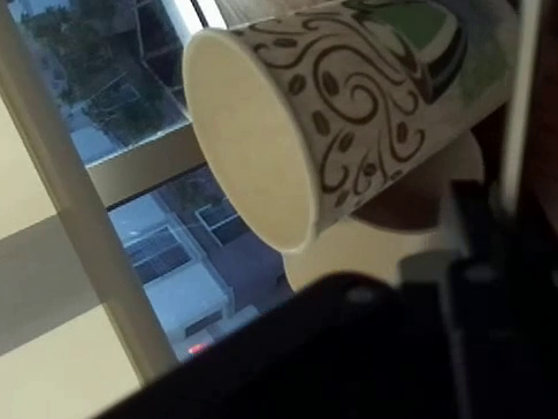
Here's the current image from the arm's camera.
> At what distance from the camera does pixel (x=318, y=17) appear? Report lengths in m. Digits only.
0.288
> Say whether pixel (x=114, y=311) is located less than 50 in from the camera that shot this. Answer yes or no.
Yes
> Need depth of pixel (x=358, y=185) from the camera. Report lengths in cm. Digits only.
28.4
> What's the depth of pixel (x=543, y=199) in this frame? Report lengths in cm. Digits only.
34.9
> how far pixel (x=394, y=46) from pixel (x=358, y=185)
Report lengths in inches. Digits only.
2.0
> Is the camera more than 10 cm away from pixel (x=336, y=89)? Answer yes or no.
Yes
